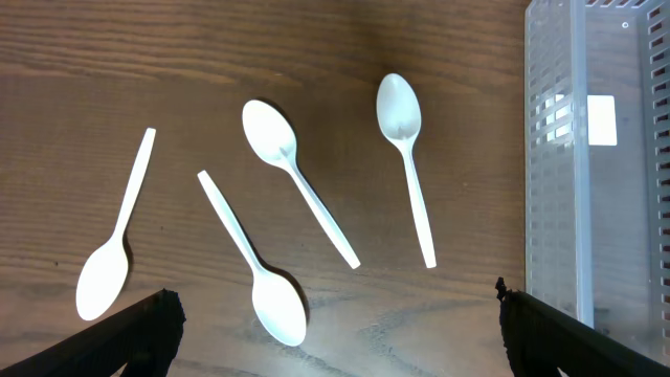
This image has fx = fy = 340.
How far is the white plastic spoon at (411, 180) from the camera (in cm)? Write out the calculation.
Physical size ≈ 17.1 cm
Edges: (390, 73), (429, 267)
Size in pixels = √((429 - 390)² + (267 - 73)²) = 198 px
Distance from the camera = focal length · physical size / size in pixels = 340 · 17.1 / 198 = 29.4 cm
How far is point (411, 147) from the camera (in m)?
0.300
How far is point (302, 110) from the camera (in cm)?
30.8
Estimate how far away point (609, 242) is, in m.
0.289
